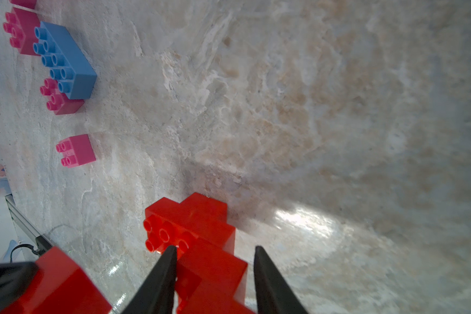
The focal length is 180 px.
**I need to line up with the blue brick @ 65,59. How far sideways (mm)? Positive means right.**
-142

